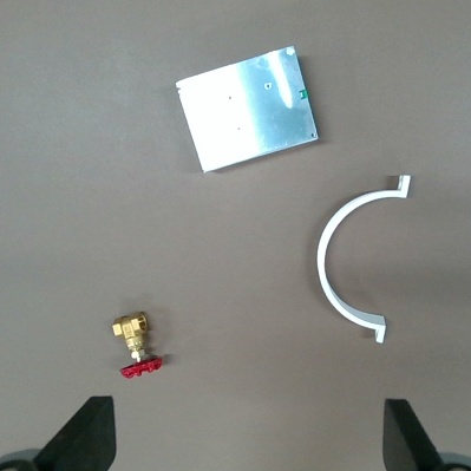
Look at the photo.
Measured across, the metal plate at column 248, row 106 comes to 13.1 cm.
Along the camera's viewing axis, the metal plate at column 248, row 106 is 48.5 cm out.
